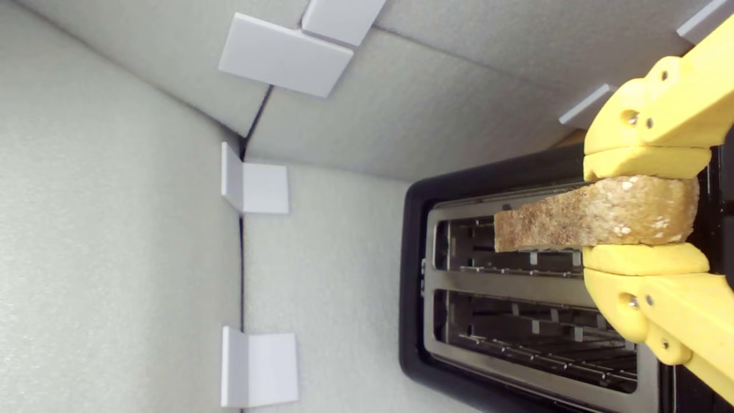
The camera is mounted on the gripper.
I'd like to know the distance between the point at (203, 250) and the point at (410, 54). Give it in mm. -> About 316 mm.
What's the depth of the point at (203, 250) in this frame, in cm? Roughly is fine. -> About 45 cm.
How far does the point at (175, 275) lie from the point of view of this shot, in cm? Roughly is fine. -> About 40 cm.
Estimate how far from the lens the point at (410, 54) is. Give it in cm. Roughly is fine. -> About 48 cm.
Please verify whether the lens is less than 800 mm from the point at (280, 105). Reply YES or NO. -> YES.
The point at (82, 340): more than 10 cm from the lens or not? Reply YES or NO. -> YES.
